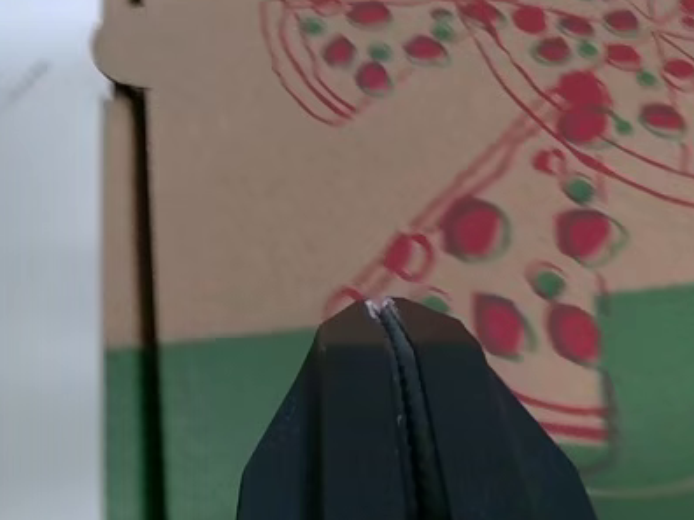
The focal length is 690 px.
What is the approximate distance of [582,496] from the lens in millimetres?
64

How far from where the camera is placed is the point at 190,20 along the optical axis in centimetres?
12.9

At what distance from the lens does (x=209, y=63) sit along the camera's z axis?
4.89 inches

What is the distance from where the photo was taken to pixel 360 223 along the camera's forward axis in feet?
0.37

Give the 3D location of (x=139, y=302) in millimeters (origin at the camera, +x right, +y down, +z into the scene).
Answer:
(-35, 7, 114)

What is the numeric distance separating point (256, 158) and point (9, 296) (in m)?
0.09

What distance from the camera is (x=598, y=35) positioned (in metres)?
0.13

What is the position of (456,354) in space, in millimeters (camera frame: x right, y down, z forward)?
(12, 10, 75)

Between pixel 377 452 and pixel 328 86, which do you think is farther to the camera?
pixel 328 86

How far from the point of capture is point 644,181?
0.12m

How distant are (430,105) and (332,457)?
0.08 meters

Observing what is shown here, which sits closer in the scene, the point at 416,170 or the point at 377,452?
the point at 377,452

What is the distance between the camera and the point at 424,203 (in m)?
0.12

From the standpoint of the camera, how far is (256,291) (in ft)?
0.35

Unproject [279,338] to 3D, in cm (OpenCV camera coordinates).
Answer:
(-1.0, 1.2, 10.2)

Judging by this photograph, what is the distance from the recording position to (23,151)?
0.18 m

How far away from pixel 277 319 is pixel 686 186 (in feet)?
0.25

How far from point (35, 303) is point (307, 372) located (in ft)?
0.36

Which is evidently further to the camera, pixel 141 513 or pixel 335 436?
pixel 141 513

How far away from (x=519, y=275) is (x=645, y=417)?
28 mm
